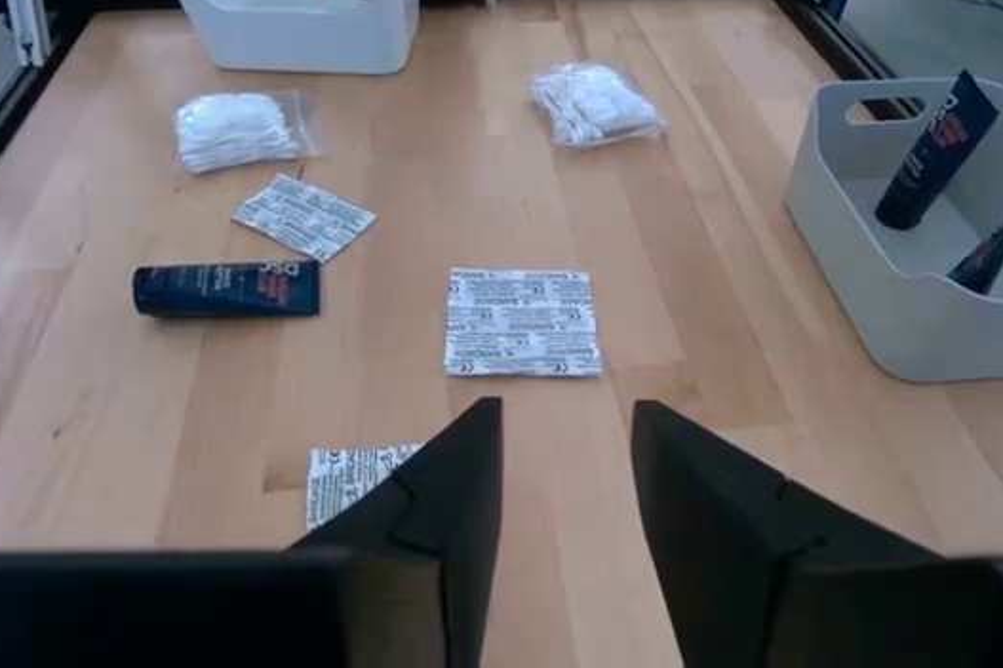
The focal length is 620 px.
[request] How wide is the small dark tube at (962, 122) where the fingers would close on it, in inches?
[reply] 1.1 in
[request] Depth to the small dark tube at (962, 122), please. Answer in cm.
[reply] 36.8 cm
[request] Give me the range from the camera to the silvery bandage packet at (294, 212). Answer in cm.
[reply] 43.4 cm
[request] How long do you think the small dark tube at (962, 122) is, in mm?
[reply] 98 mm
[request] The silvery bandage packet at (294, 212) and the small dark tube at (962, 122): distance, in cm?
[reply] 43.1 cm
